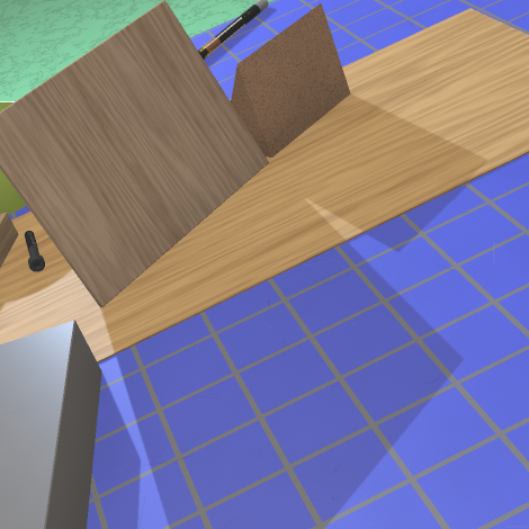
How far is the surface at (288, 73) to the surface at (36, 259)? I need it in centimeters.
Roughly 18.8 centimetres.

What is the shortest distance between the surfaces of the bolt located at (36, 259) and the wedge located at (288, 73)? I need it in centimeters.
Roughly 12.8 centimetres.

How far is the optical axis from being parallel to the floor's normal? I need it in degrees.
Roughly 60 deg.

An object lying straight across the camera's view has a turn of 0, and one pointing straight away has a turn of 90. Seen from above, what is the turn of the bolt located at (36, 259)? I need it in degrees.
Roughly 73 deg.

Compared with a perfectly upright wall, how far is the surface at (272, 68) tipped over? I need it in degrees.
Roughly 0 deg.

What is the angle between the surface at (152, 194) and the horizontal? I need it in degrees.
Roughly 72 deg.

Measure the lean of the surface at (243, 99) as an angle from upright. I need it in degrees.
Roughly 1 deg.

